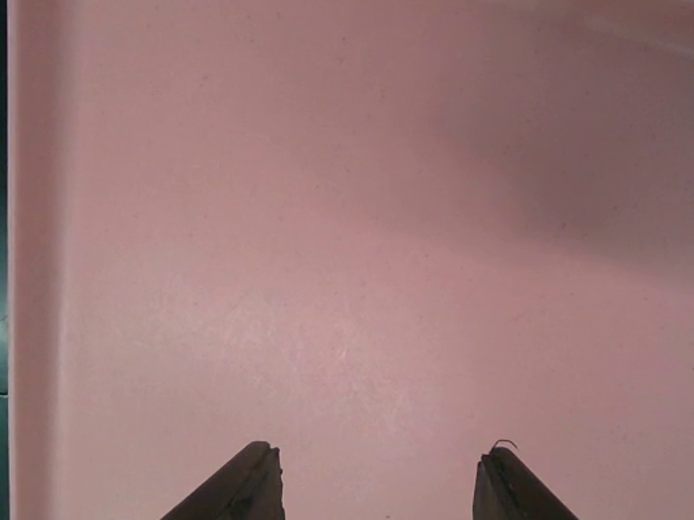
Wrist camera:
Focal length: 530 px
Along the approach direction, how far must the gripper still advance to reach the pink tray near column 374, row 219?
A: 193 mm
B: 343 mm
C: 61 mm
D: 108 mm
C
How much up or down, in tool terms, separates the jaws' aim from the pink tray?
A: 28 mm up
B: 28 mm down
A
